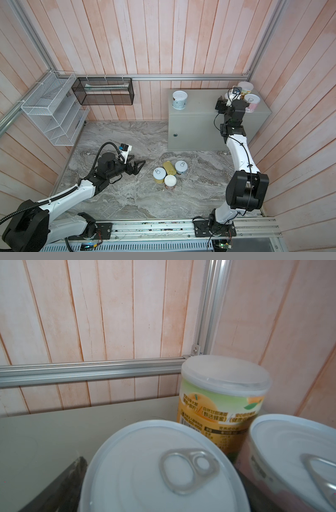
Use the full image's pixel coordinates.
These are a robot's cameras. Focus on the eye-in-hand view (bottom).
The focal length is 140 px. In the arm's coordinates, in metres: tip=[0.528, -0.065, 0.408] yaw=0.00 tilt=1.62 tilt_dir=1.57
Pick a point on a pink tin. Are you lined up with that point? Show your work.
Pink tin: pixel (306, 456)
Where the gripper would land if lowered vertically: (147, 505)
Gap right in the picture ≈ 0.094 m
Gap up in the picture ≈ -0.007 m, ignoring height (the point only appears above the landing spot because of the viewpoint)
Picture right, in the arm's axes = (cos(yaw), sin(yaw)) = (cos(0.00), sin(0.00)) = (1.000, 0.000)
Picture up, in the arm's axes = (-sin(yaw), cos(yaw)) = (0.000, 1.000)
Move = gap right × picture right + gap up × picture up = 0.094 × (1.000, 0.000) + (-0.007) × (0.000, 1.000) = (0.094, -0.007) m
New position = tip + move = (0.528, -0.065) + (0.094, -0.007) = (0.622, -0.072) m
Length of the move = √(0.094² + (-0.007)²) = 0.094 m
Lined up (within 0.02 m)? 0.094 ≥ 0.02, so no
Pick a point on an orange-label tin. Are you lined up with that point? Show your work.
Orange-label tin: pixel (223, 390)
Where the gripper would land if lowered vertically: (147, 505)
Gap right in the picture ≈ 0.056 m
Gap up in the picture ≈ 0.026 m
Picture right, in the arm's axes = (cos(yaw), sin(yaw)) = (cos(0.00), sin(0.00)) = (1.000, 0.000)
Picture up, in the arm's axes = (-sin(yaw), cos(yaw)) = (0.000, 1.000)
Move = gap right × picture right + gap up × picture up = 0.056 × (1.000, 0.000) + 0.026 × (0.000, 1.000) = (0.056, 0.026) m
New position = tip + move = (0.528, -0.065) + (0.056, 0.026) = (0.584, -0.039) m
Length of the move = √(0.056² + 0.026²) = 0.062 m
Lined up (within 0.02 m)? 0.062 ≥ 0.02, so no
